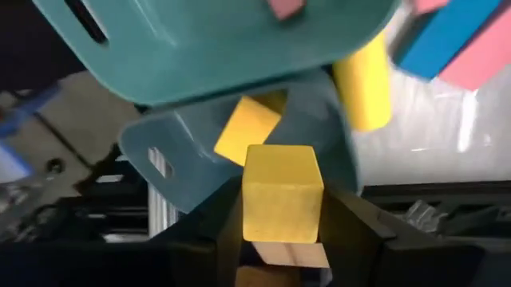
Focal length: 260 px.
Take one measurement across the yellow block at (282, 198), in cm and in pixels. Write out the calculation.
Physical size ≈ 4.0 cm
Opposite edges: (282, 145), (282, 241)
Apparent size = 241 - 145 = 96 px
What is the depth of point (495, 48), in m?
0.14
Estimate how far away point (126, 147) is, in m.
0.18
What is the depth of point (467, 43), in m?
0.14
